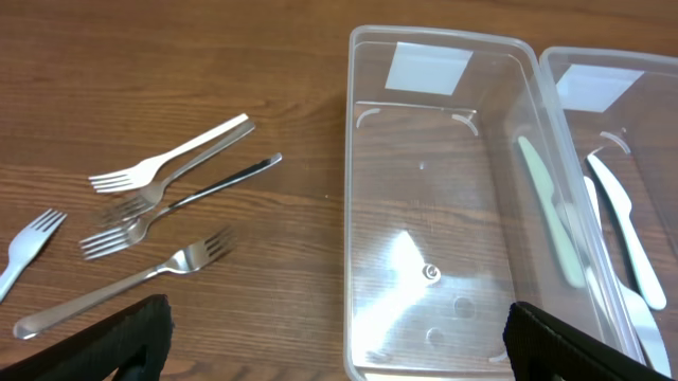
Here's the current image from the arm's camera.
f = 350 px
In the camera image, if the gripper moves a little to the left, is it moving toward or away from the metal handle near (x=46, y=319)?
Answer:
toward
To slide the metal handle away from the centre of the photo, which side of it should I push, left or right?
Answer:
right
